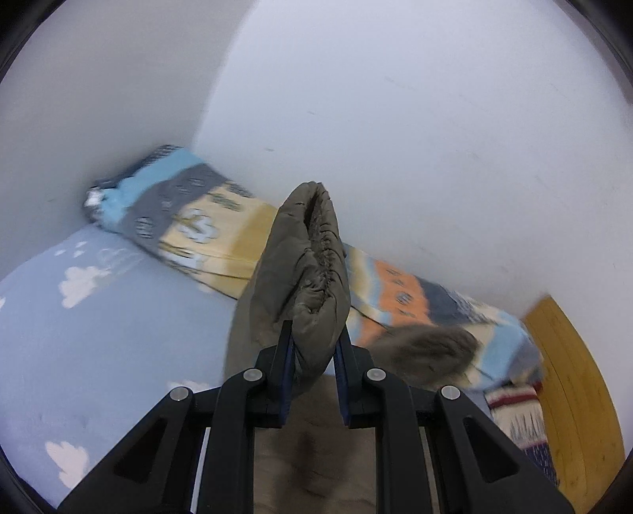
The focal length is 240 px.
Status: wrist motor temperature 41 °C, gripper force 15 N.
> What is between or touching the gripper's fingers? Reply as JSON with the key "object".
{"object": "greyish-brown gathered fabric"}
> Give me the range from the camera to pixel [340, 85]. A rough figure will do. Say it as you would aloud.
Seventy-one centimetres.
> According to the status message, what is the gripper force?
15 N
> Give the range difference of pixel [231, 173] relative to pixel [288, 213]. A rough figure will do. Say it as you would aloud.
Eighty-one centimetres.
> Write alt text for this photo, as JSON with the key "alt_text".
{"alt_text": "A black two-fingered gripper at a piece of brownish fabric above a bed with a blue cloud-print sheet and a colourful patterned cover along a white wall."}
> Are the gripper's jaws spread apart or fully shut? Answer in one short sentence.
The jaws are partly open, with a gap between their tips.
